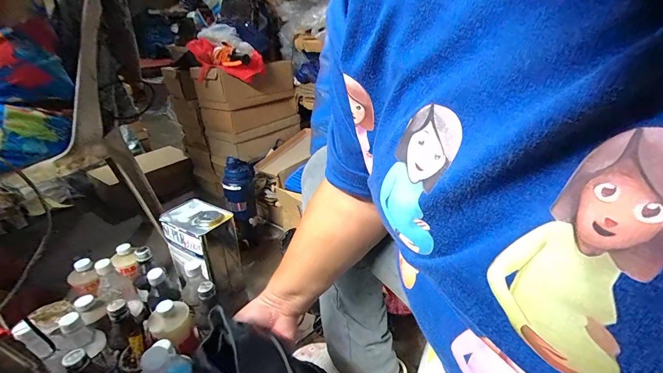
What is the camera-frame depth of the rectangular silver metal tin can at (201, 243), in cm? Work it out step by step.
Edges: (218, 207), (219, 291)
Physical size across the view ≈ 21.9 cm
Size in pixels = √((219 - 218)² + (291 - 207)²) = 84 px
Focal length ≈ 310 px
Distance from the camera = focal length × physical size / size in pixels = 310 × 21.9 / 84 = 80.8 cm
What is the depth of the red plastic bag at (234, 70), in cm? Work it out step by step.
Edges: (186, 45), (265, 69)
Physical size across the view ≈ 26.7 cm
Size in pixels = √((265 - 186)² + (69 - 45)²) = 83 px
Distance from the camera = focal length × physical size / size in pixels = 310 × 26.7 / 83 = 99.7 cm
